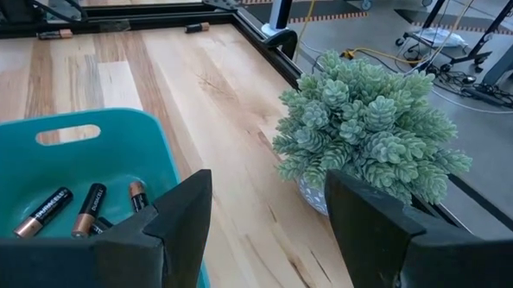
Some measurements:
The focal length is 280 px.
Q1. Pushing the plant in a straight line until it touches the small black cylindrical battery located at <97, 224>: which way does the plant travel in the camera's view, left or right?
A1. left

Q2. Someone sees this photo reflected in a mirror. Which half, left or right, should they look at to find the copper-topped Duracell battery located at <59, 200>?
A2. right

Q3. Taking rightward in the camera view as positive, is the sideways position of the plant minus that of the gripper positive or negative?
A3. positive

